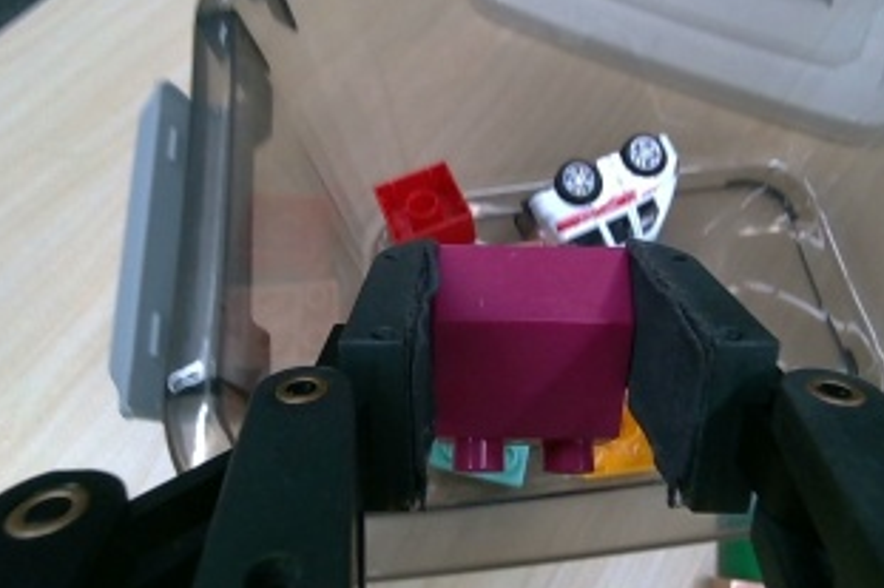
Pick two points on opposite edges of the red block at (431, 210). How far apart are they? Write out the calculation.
True size ≈ 3.2 cm
Edge pixels: (388, 226), (463, 199)
Size in pixels = √((463 − 388)² + (226 − 199)²) = 80 px
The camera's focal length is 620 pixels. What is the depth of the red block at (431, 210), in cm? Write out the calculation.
Distance from the camera = focal length × true size / size in pixels = 620 × 3.2 / 80 = 24.8 cm
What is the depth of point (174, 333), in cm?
11.7
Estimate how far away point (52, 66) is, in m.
0.318
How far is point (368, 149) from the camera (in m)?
0.290
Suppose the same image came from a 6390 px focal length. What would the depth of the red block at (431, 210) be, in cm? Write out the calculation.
Distance from the camera = focal length × true size / size in pixels = 6390 × 3.2 / 80 = 255.6 cm
